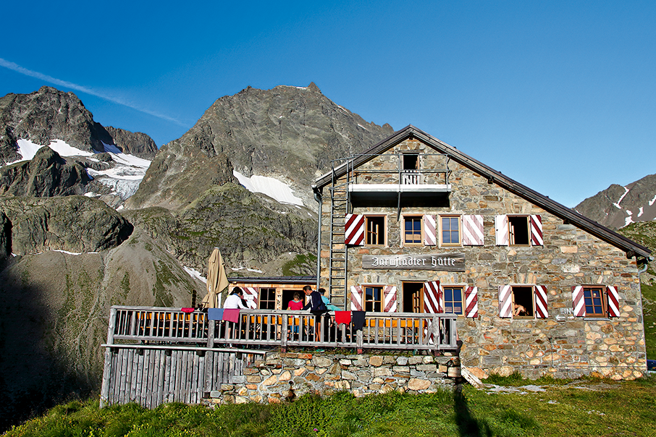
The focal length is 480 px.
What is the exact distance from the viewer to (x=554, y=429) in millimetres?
9097

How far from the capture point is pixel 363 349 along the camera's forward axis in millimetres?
11487

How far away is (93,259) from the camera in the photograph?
79.2 meters

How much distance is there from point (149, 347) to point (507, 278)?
39.1ft

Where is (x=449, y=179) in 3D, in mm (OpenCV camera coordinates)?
(4589, -1488, 17926)

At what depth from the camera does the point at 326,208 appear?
18165mm

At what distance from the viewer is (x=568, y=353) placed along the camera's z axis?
1597 centimetres

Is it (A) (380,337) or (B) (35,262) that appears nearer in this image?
(A) (380,337)

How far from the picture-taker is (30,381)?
53807 millimetres

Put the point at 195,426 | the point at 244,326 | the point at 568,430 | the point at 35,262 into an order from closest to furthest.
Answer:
1. the point at 568,430
2. the point at 195,426
3. the point at 244,326
4. the point at 35,262

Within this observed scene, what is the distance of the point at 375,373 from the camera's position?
11.2 m

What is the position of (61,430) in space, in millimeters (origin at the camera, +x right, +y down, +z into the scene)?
(-5884, 4705, 10555)

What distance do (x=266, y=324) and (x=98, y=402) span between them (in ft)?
16.9

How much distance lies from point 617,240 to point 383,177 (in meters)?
8.51

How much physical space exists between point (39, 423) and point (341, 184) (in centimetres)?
1194

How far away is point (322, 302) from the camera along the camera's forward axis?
11.9 m

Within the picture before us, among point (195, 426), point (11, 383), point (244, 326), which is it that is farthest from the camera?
point (11, 383)

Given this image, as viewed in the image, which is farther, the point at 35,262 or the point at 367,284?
the point at 35,262

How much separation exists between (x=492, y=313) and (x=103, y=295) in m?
65.5

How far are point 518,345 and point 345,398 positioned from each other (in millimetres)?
8059

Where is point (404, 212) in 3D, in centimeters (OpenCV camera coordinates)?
(288, -23, 1786)

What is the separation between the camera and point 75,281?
235ft

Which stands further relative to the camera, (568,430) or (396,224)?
(396,224)
